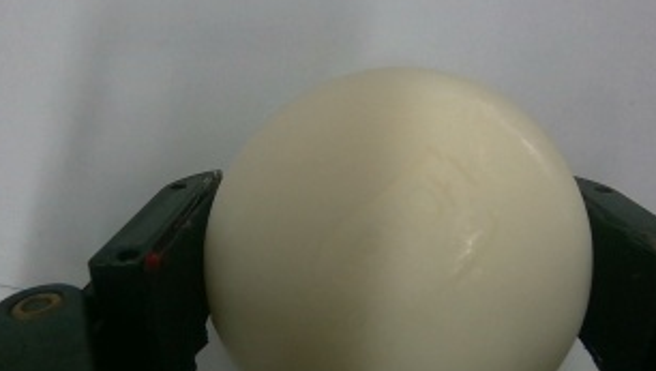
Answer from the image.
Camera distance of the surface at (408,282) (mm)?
64 mm from the camera.
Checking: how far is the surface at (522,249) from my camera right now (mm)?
About 64 mm from the camera.
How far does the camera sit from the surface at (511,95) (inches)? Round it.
Approximately 4 in.
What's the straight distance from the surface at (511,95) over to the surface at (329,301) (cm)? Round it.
Somewhere around 7 cm.
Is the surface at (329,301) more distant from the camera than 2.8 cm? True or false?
True.
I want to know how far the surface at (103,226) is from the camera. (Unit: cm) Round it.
Close to 12 cm.
